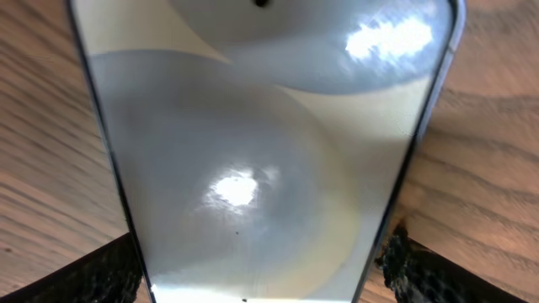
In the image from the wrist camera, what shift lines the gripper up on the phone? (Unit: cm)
Left: 0.0 cm, then up: 5.5 cm.

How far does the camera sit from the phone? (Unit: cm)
6.7 cm.

